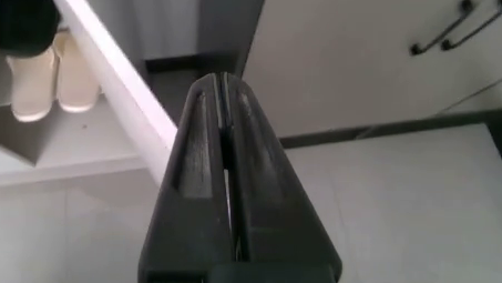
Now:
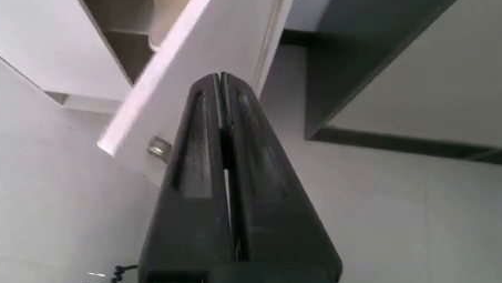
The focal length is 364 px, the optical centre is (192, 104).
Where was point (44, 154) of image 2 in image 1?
out of view
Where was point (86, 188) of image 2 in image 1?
[2, 270]
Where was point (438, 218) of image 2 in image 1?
[347, 198]
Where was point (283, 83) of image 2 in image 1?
[180, 109]
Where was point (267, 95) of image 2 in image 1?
hidden
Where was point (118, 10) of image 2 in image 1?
out of view
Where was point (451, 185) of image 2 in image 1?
[351, 165]
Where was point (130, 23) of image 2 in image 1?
out of view
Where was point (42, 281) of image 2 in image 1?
out of view
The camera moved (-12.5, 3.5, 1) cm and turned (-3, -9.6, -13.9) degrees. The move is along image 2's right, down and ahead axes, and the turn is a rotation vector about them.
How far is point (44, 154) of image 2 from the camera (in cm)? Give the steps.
Same point in image 1: out of view, so can't triangulate
Estimated depth ≈ 113.8 cm
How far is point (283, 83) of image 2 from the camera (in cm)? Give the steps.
Same point in image 1: (180, 109)
Lens distortion: small
With the camera's turn undone = (180, 109) rotated by (3, 9.6, 13.9) degrees = (242, 94)
Parallax in x = 242 − 283 = -41 px
Pixels from centre = 242 − 192 = 50 px
Depth = (focal length × move right − pixels from centre × move ahead) ÷ parallax = (364 × (-12.5) − 50 × 1) ÷ (-41) = (-4550 − 50) ÷ (-41) = -4600 ÷ (-41) = 112.2 cm
